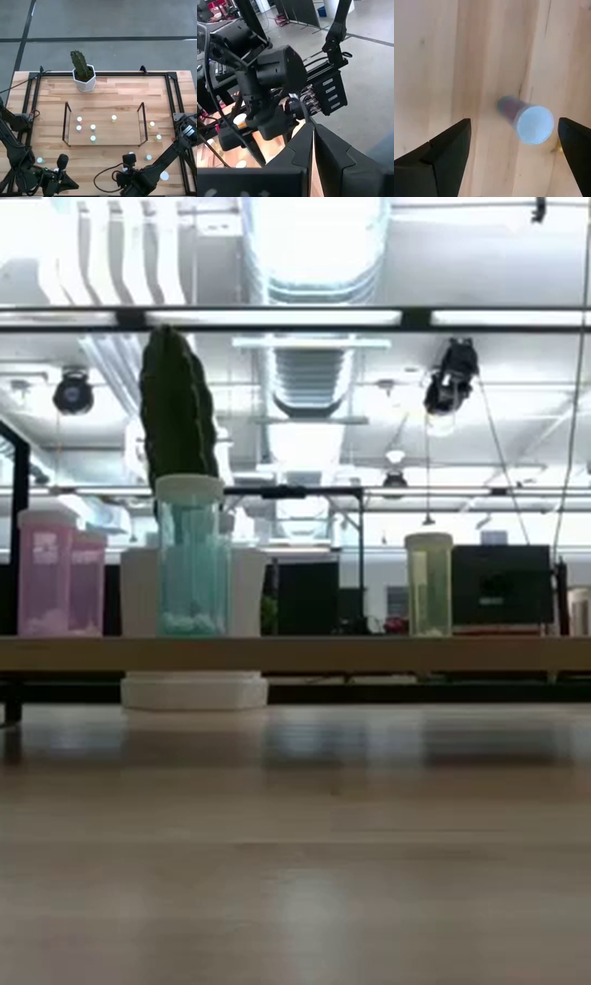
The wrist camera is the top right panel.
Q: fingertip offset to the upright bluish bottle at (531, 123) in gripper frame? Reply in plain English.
Reaching the upright bluish bottle at (531, 123) means the fingers travel 8 mm to the right, 0 mm up and 4 mm forward.

